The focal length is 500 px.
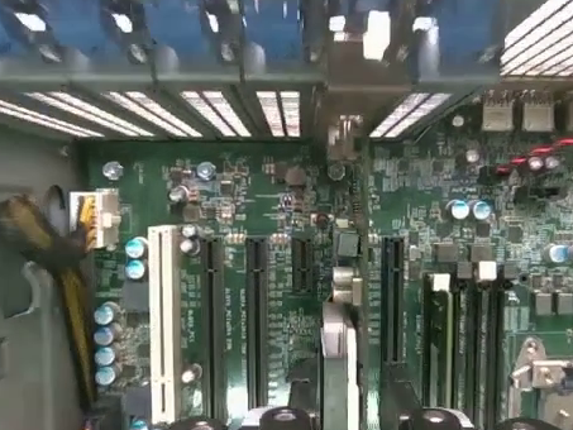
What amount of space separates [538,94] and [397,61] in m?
0.117

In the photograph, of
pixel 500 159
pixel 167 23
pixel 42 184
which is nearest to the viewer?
pixel 167 23

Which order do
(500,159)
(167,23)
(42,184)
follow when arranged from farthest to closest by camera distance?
1. (500,159)
2. (42,184)
3. (167,23)

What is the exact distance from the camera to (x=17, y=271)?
0.607 ft

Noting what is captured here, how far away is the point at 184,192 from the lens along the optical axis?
8.95 inches

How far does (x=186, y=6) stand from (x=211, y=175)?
130 millimetres

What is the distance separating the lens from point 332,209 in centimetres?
22.8

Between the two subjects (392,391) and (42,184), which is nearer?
(392,391)

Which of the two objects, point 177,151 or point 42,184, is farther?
point 177,151

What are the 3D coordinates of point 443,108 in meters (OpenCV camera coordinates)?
(0.048, -0.033, 0.151)

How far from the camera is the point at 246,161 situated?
229 millimetres

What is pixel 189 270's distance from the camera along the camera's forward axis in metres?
0.227

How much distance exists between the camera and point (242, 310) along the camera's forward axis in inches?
8.99

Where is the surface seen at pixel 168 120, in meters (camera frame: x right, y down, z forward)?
(-0.041, -0.033, 0.177)

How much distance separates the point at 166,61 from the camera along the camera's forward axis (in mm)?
118

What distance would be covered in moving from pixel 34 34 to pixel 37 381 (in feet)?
0.460

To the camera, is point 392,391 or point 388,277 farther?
point 388,277

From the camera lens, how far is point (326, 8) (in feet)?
0.349

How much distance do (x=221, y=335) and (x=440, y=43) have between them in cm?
16.3

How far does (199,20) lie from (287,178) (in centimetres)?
12.6

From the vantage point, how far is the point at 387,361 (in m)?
0.225

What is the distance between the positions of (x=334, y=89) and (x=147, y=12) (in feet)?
0.149

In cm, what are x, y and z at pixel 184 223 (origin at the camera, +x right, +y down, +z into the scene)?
(-4.6, 0.4, 22.9)
